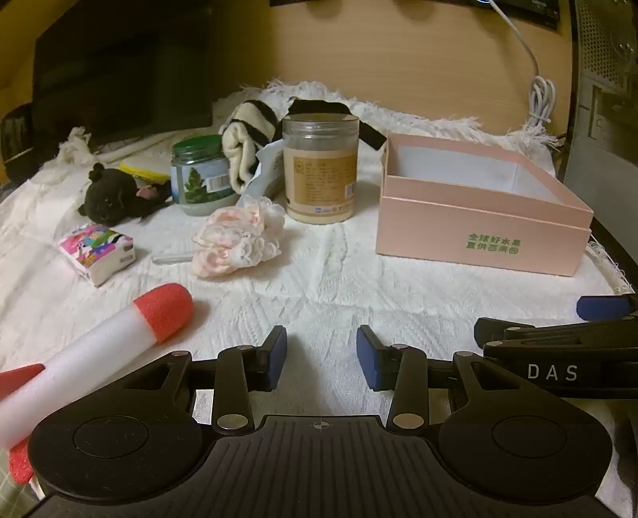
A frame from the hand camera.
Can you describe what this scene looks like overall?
A table covered with a white fringed cloth holds an assortment of small items, including jars, a ruffled pink and white hair tie, a small colourful packet, a black plush-looking object and an open pink box. A dark screen stands at the back left against a wood-toned wall, and black gripper jaws reach in from the bottom edge.
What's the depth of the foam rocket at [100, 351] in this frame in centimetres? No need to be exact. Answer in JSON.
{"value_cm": 13}
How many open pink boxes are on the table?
There is one open pink box.
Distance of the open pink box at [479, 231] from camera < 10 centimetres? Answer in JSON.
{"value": false}
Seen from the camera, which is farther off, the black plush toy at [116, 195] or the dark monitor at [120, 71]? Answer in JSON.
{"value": "dark monitor"}
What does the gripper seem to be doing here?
Its jaws are open and empty facing the items on the table, so it may be about to pick something up, though the exact task isn't clear.
